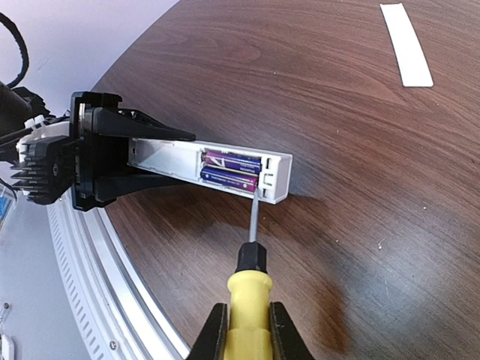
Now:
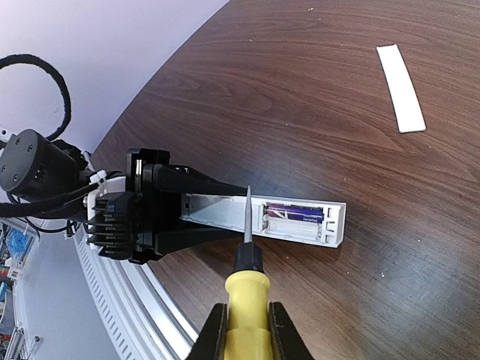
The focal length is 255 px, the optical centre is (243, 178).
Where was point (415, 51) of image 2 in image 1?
[423, 11]
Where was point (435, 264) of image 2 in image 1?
[443, 238]
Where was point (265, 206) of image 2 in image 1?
moved
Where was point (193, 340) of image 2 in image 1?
[153, 314]
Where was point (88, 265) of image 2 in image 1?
[55, 225]
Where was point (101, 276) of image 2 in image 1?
[67, 237]
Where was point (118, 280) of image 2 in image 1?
[82, 241]
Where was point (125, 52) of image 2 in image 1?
[115, 9]
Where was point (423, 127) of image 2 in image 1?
[430, 84]
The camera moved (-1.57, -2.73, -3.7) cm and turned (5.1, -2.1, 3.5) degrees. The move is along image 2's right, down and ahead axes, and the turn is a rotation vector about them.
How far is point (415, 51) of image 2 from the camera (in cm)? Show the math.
In image 1: (423, 11)
Lens distortion: too large to triangulate
Estimated depth ≈ 25.5 cm
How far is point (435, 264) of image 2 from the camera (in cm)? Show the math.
In image 1: (443, 238)
Lens distortion: too large to triangulate
Estimated depth ≈ 15.8 cm
